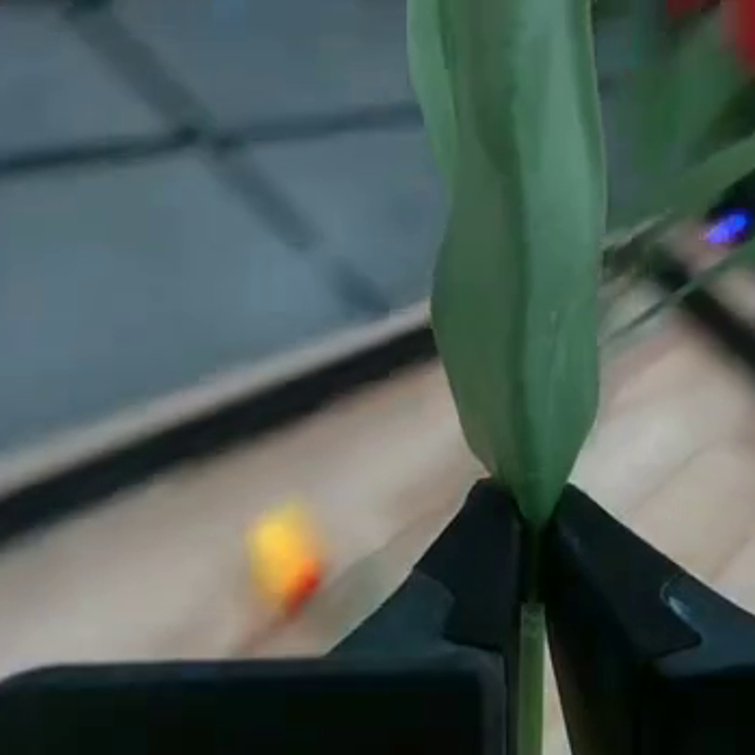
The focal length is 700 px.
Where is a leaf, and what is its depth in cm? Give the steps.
Location: (513, 303)
Opposite edges: (440, 261), (600, 263)
Size in the image = √((600 − 440)² + (263 − 261)²) = 160 px
Real size ≈ 2.2 cm
Depth = focal length × real size / size in the image = 700 × 2.2 / 160 = 9.6 cm
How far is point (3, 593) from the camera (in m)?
0.30
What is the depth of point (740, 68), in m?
0.26
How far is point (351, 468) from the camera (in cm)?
41.6
